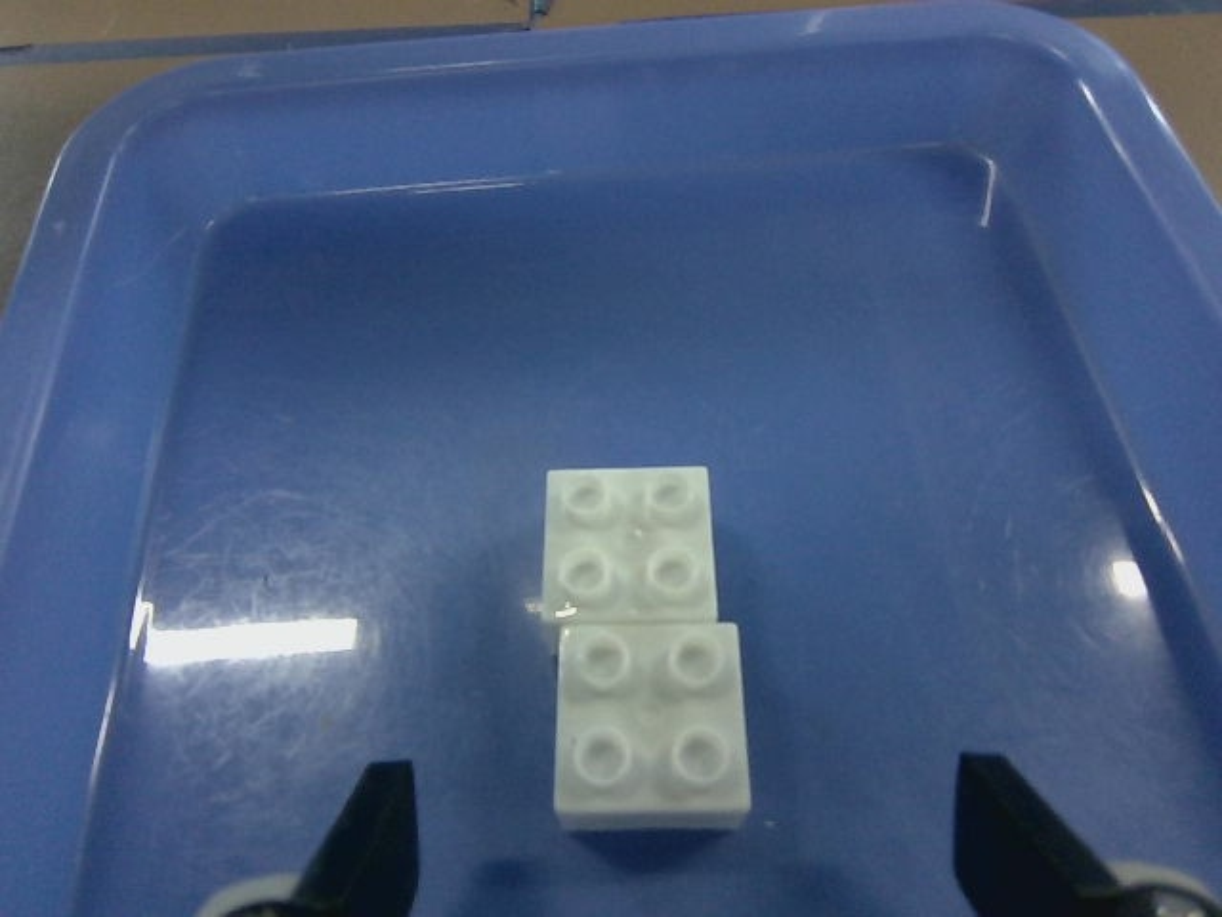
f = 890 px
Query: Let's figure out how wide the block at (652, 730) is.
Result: 3.2 cm.
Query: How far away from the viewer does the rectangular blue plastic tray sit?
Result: 22.9 cm.
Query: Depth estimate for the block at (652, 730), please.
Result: 15.1 cm.
